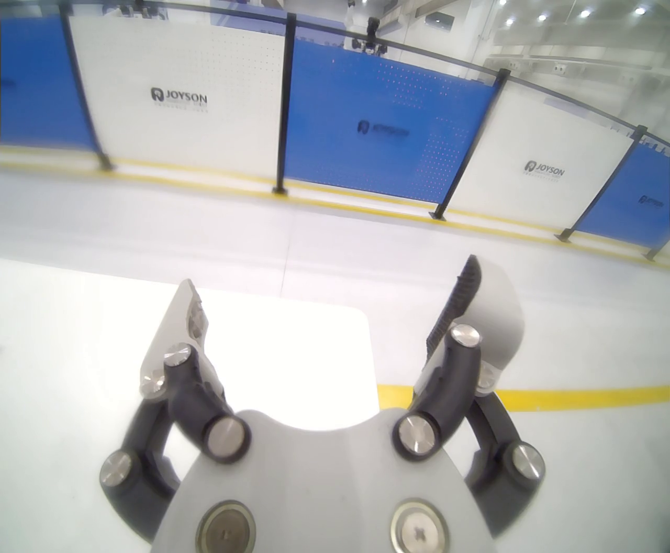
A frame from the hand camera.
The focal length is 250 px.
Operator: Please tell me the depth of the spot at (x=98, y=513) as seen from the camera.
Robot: Estimated at 229 mm.
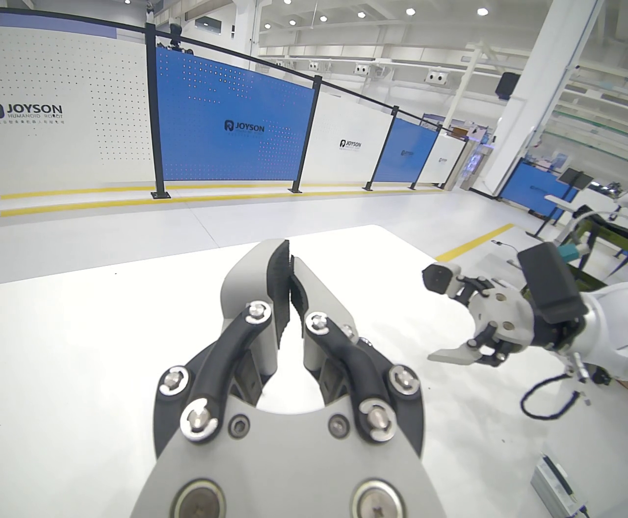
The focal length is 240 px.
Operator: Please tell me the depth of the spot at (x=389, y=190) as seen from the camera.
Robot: Estimated at 3785 mm.
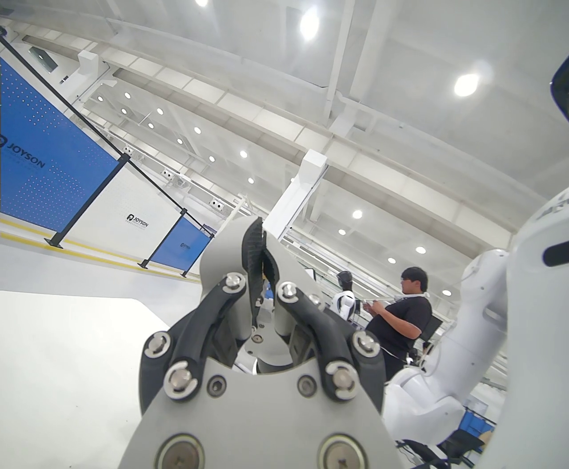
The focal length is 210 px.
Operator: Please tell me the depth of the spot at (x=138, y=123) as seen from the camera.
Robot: Estimated at 6420 mm.
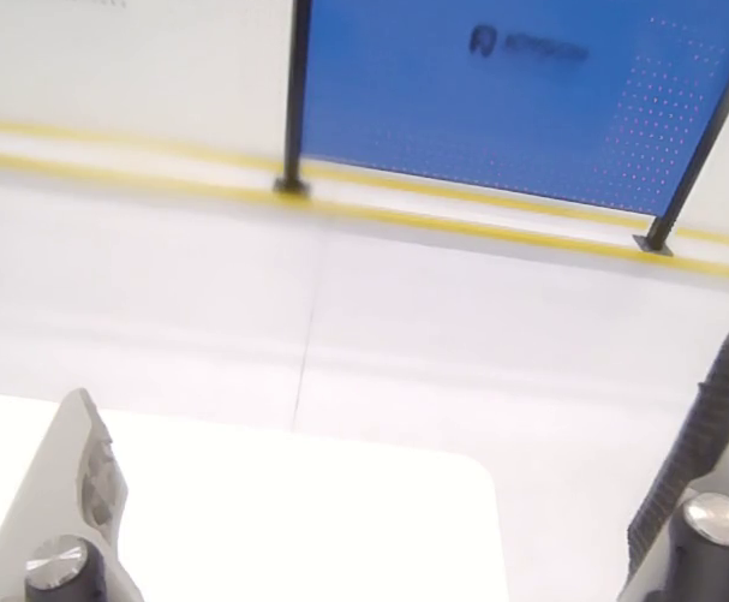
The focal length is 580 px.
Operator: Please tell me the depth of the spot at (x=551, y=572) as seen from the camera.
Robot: Estimated at 1059 mm.
